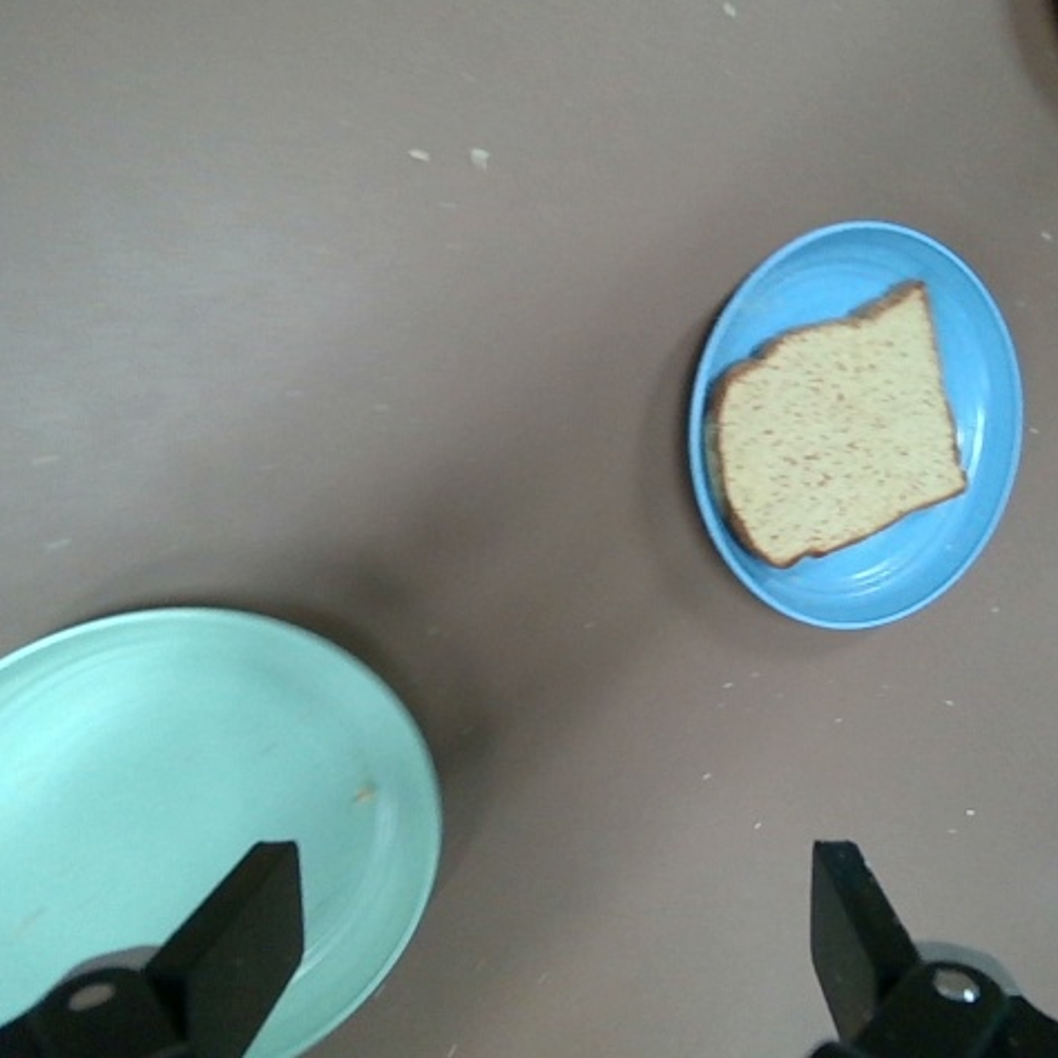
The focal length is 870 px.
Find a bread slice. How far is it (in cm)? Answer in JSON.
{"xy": [833, 427], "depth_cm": 41.9}
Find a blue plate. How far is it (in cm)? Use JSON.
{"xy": [838, 266], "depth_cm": 43.0}
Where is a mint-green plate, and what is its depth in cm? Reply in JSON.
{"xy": [94, 780], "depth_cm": 33.1}
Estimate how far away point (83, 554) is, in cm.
32.5
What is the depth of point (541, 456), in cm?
39.0
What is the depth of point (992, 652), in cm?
51.0
